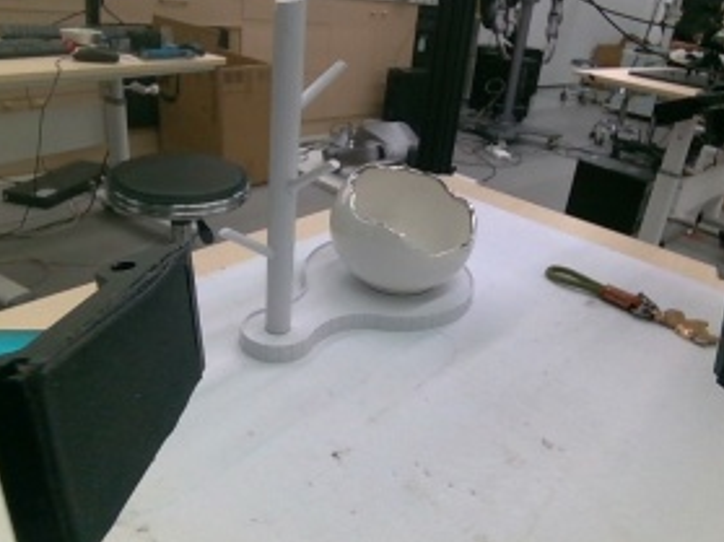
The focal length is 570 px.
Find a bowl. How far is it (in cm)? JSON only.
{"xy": [372, 229], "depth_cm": 47.8}
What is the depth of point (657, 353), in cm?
51.5
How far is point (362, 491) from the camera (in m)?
0.339
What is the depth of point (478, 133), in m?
3.923
